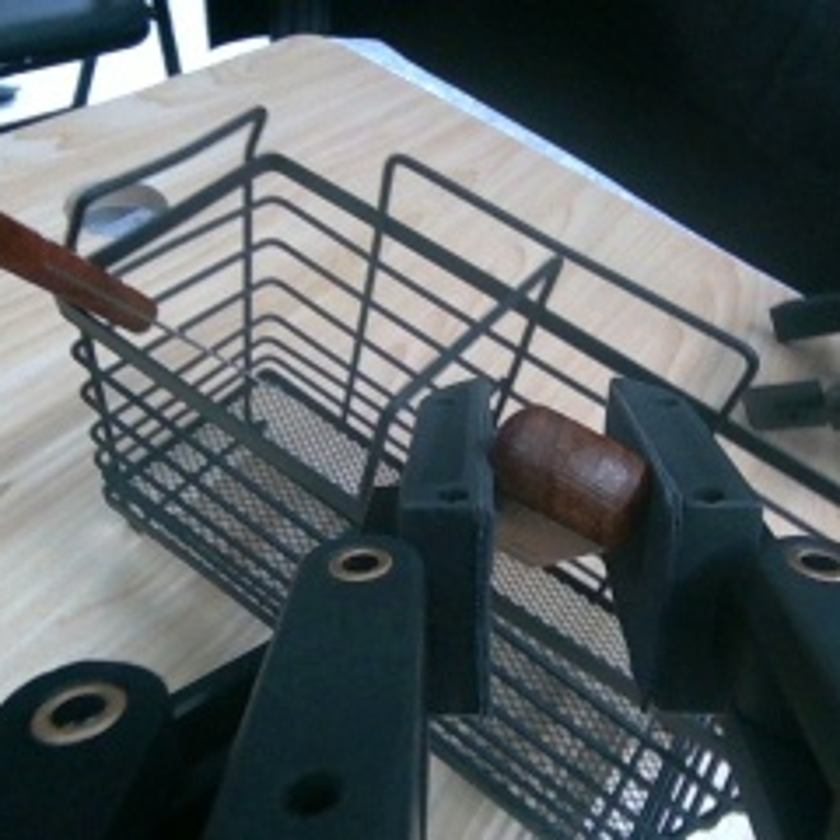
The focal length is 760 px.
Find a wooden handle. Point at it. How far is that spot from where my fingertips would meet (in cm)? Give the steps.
Where the fingertips would meet: at (540, 471), depth ~ 11.4 cm
Wooden handle: at (565, 470), depth ~ 9.0 cm
Ahead = object depth - fingertip depth = 9.0 - 11.4 = -2.4 cm
Right of the fingertips ~ 0.1 cm
Down from the fingertips ~ -0.2 cm
Straight-line distance = sqrt(ahead**2 + right**2 + down**2) = sqrt((-2.4)**2 + 0.1**2 + (-0.2)**2) = 2.4 cm
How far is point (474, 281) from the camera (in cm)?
21.6
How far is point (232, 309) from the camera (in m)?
0.364
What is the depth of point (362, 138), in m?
0.484
